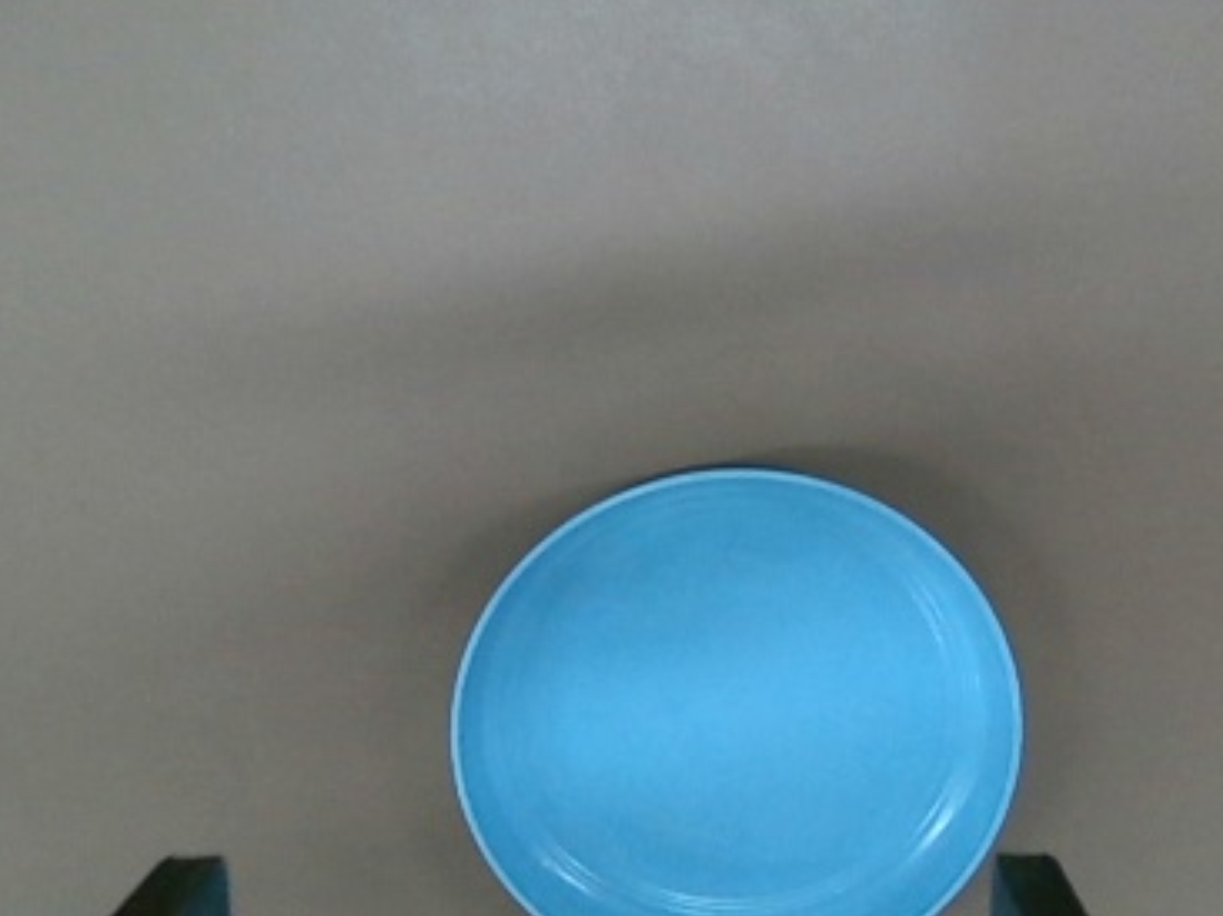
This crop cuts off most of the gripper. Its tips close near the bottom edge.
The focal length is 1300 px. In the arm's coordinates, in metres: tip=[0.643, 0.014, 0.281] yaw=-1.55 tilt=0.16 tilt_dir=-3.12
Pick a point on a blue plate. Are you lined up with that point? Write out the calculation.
Blue plate: pixel (740, 690)
Going straight down, the gripper lands at: (664, 368)
Offset right in the image ~ 0.025 m
Offset up in the image ~ -0.118 m
Image right, in the arm's axes = (cos(yaw), sin(yaw)) = (cos(-1.55), sin(-1.55)) = (0.021, -1.000)
Image up, in the arm's axes = (-sin(yaw), cos(yaw)) = (1.000, 0.021)
Move = offset right * image right + offset up * image up = 0.025 * (0.021, -1.000) + (-0.118) * (1.000, 0.021) = (-0.117, -0.027) m
Target = tip + move = (0.643, 0.014) + (-0.117, -0.027) = (0.526, -0.013) m
Distance to move = sqrt((-0.117)**2 + (-0.027)**2) = 0.120 m
Lined up (within 0.02 m)? 0.120 >= 0.02, so no
